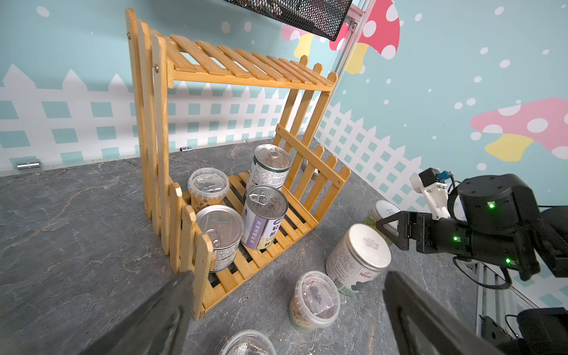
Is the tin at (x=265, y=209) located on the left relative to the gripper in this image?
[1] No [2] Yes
[2]
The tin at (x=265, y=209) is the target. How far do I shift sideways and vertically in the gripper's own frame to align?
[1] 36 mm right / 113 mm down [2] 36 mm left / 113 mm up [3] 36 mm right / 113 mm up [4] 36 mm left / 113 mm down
[4]
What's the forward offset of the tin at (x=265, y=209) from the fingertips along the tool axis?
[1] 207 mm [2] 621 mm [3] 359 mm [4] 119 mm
[1]
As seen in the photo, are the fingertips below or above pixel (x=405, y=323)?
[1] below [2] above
[2]
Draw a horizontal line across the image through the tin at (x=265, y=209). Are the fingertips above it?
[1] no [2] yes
[1]
